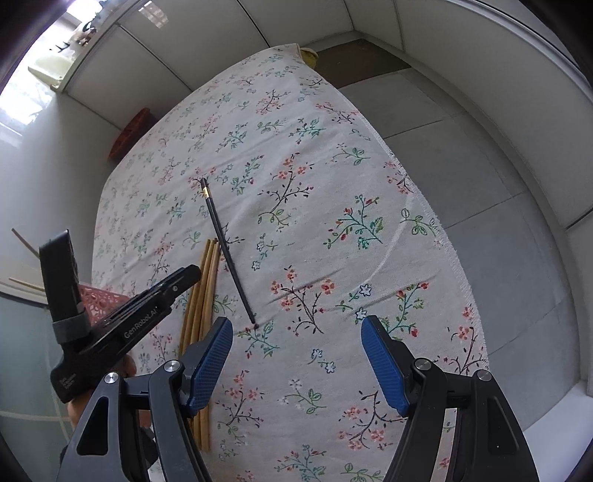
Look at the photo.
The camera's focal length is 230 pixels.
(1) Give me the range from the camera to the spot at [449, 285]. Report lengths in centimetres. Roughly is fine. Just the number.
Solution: 14
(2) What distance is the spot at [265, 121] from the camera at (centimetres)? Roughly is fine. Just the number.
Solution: 26
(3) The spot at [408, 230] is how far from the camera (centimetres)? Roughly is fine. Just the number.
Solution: 16
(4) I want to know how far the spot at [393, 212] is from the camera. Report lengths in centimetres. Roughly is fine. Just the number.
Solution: 17
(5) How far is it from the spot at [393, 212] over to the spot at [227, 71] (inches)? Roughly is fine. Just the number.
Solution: 19
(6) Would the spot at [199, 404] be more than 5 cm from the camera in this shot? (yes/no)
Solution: Yes.
